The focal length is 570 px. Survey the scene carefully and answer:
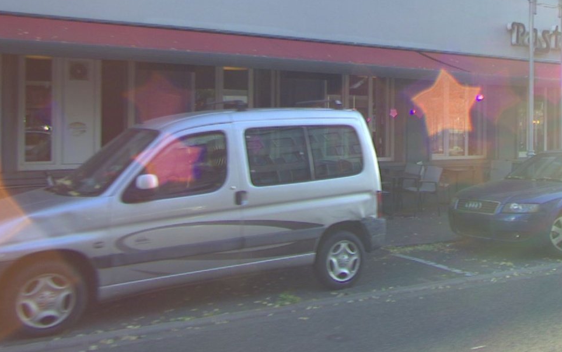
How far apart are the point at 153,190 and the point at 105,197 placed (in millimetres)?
377

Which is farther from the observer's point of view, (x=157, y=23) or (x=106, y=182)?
(x=157, y=23)

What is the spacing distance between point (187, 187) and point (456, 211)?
4069mm

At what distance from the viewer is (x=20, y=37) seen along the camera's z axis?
6.84m

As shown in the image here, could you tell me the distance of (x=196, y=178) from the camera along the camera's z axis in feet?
18.4

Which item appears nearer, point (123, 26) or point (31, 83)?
point (123, 26)

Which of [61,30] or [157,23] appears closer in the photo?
[61,30]

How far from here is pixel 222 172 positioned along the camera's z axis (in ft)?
16.7

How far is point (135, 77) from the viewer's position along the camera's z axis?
929 cm

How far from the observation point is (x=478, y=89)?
12.6 meters

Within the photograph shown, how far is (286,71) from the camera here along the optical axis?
10267 millimetres

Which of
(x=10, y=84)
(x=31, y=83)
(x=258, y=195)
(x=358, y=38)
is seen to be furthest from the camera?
(x=31, y=83)

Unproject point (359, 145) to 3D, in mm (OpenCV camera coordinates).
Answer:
(823, -301, 5959)

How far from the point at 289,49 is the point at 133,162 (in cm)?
438

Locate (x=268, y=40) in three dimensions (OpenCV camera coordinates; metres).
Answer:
(-0.19, -2.13, 9.34)

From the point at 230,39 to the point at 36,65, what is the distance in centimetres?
643

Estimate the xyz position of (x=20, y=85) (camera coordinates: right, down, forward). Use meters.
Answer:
(-3.83, -1.30, 8.87)

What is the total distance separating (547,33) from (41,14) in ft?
35.8

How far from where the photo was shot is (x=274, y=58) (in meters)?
8.17

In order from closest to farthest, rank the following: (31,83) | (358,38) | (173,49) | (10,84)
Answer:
(173,49)
(10,84)
(358,38)
(31,83)

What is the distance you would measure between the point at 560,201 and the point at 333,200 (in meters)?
3.35

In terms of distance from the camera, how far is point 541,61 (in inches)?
482

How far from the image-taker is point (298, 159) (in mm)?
5646
